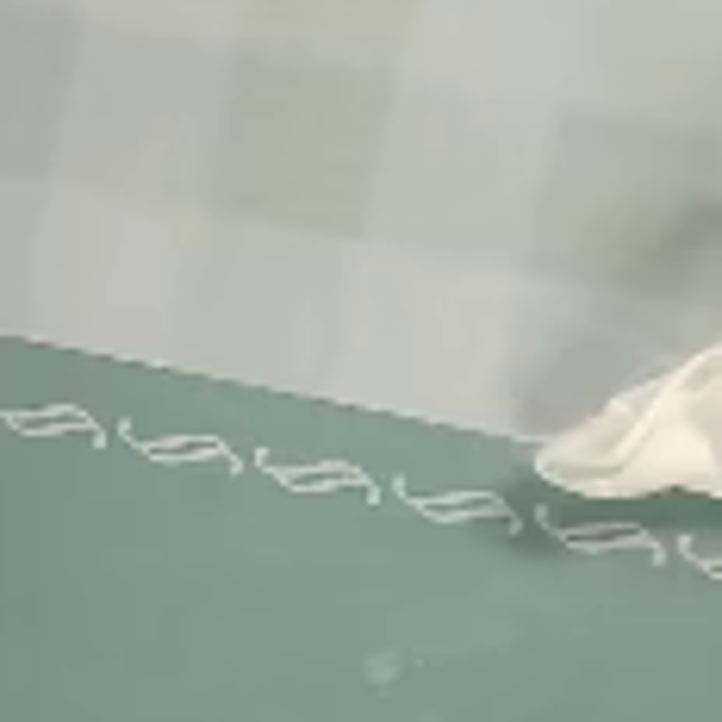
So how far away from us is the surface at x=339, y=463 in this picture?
36.5 cm
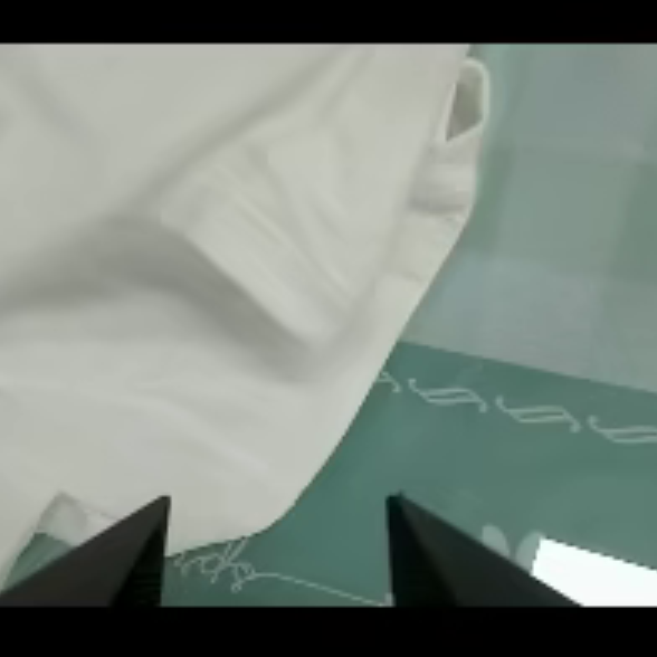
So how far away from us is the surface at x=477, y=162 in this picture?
29.1 cm
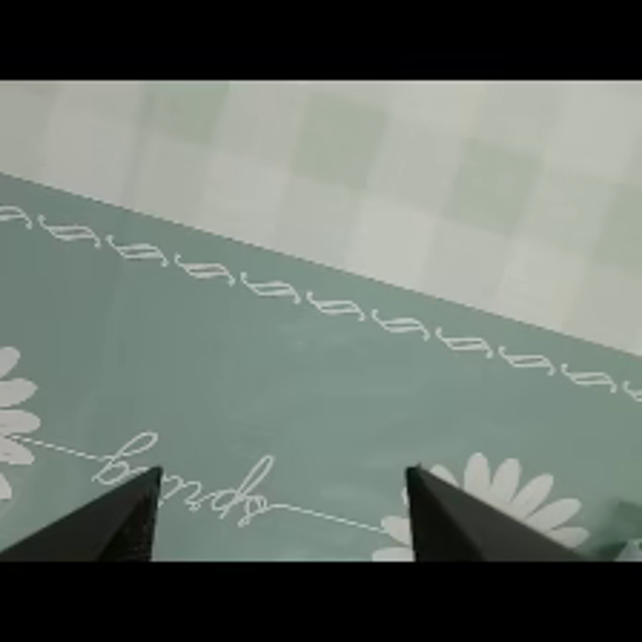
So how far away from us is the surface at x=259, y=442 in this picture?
36.7 cm
